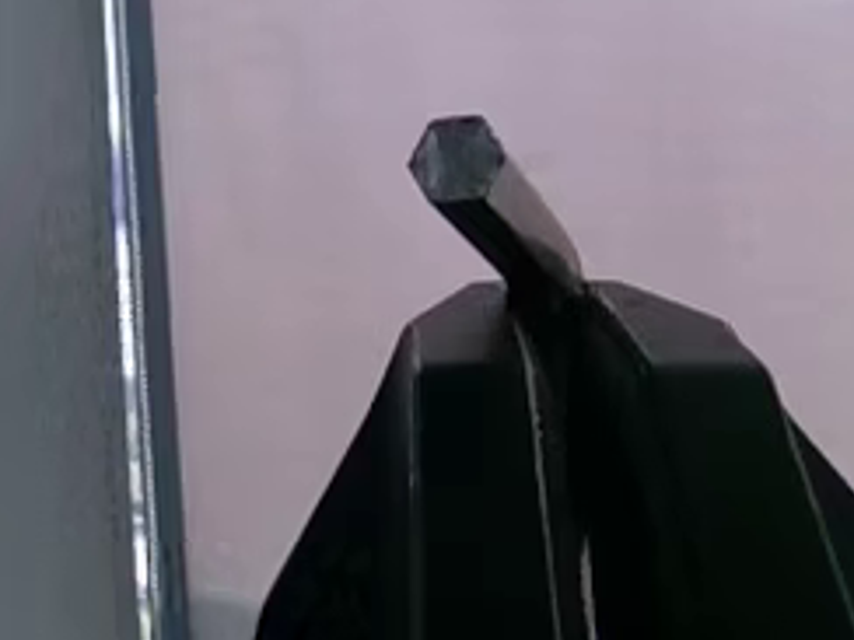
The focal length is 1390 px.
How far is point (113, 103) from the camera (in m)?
0.80
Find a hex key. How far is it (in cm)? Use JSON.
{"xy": [484, 197], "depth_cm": 8.1}
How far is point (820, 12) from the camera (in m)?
0.61
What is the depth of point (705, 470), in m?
0.07
